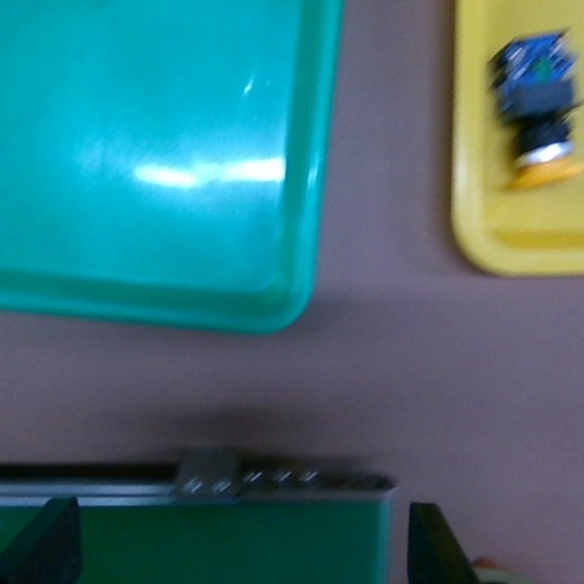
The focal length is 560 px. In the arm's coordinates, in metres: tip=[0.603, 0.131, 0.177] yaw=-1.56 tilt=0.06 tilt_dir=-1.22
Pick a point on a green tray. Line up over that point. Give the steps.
Green tray: pixel (90, 139)
Where the gripper would land: (248, 381)
Gap right in the picture ≈ -0.088 m
Gap up in the picture ≈ 0.145 m
Picture right, in the arm's axes = (cos(yaw), sin(yaw)) = (cos(-1.56), sin(-1.56)) = (0.011, -1.000)
Picture up, in the arm's axes = (-sin(yaw), cos(yaw)) = (1.000, 0.011)
Move = gap right × picture right + gap up × picture up = -0.088 × (0.011, -1.000) + 0.145 × (1.000, 0.011) = (0.144, 0.090) m
New position = tip + move = (0.603, 0.131) + (0.144, 0.090) = (0.747, 0.221) m
Distance to move = √(0.144² + 0.090²) = 0.170 m
Lined up before the move (within 0.02 m)? 0.170 ≥ 0.02, so no
